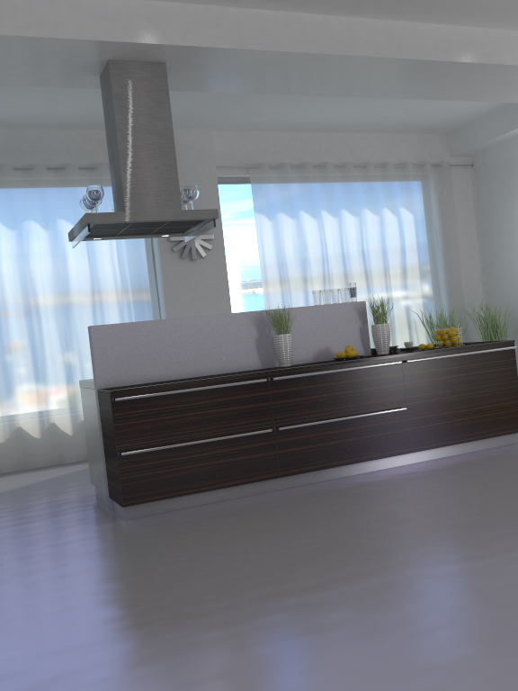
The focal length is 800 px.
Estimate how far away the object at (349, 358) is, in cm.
619.0
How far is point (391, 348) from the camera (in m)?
6.825
